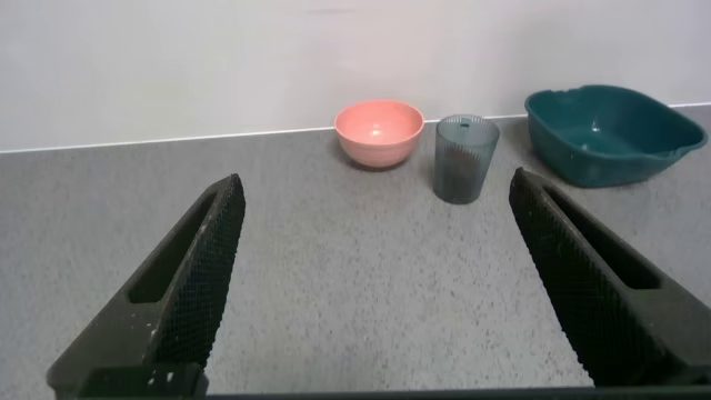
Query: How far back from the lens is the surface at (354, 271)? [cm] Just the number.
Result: 44.8
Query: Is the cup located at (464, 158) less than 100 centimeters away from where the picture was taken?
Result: Yep
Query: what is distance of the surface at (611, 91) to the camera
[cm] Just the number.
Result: 62.0
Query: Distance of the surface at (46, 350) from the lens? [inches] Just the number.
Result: 15.0
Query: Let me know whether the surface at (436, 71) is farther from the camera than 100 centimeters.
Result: Nope
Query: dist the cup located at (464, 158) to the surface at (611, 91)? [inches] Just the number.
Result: 14.2
